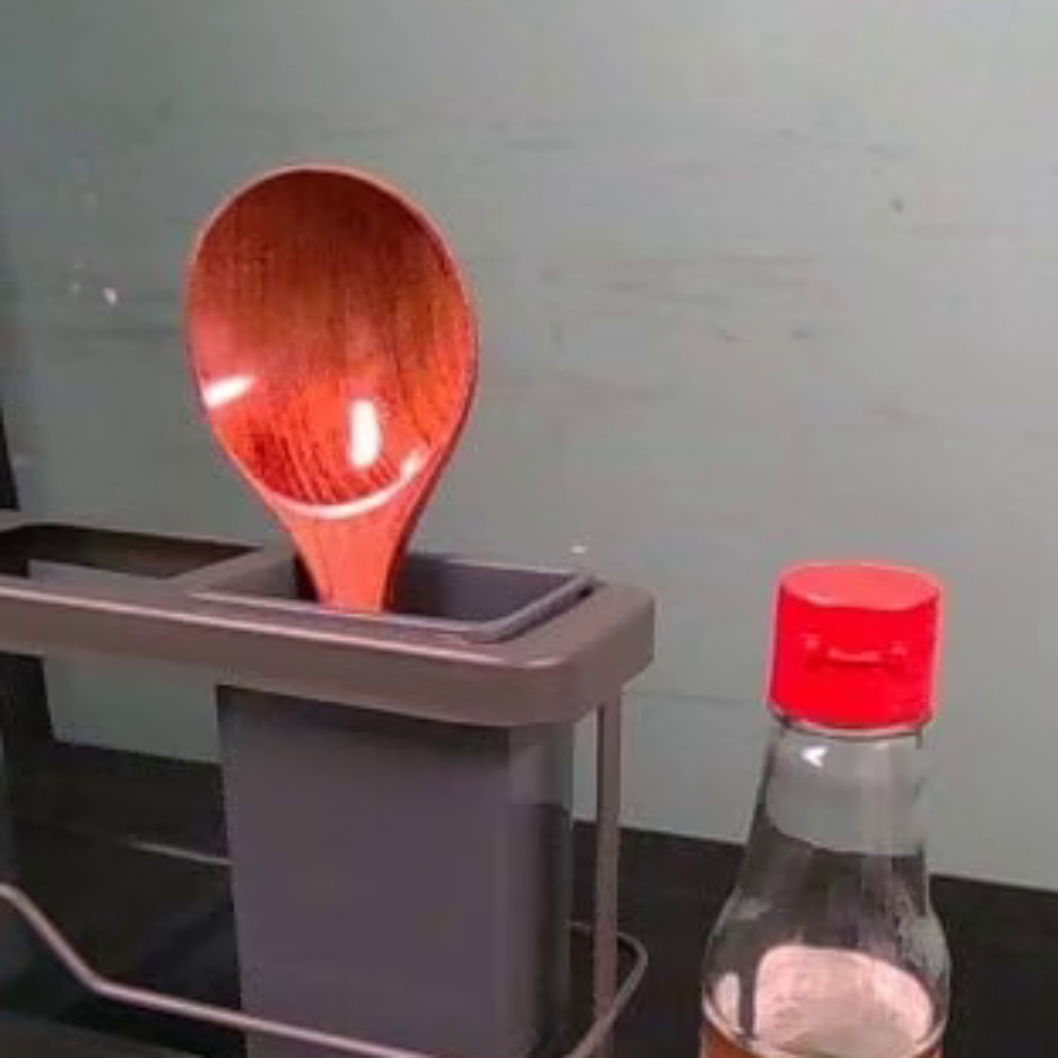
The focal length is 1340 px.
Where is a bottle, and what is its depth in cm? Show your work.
Position in the image: (825, 1035)
Opposite edges: (702, 978), (946, 994)
Span in the image = √((946 − 702)² + (994 − 978)²) = 245 px
Real span ≈ 4.5 cm
Distance from the camera = focal length × real span / span in the image = 1340 × 4.5 / 245 = 24.6 cm
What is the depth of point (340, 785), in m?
0.243
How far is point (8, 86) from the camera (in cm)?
84.0
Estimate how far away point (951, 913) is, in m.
0.486
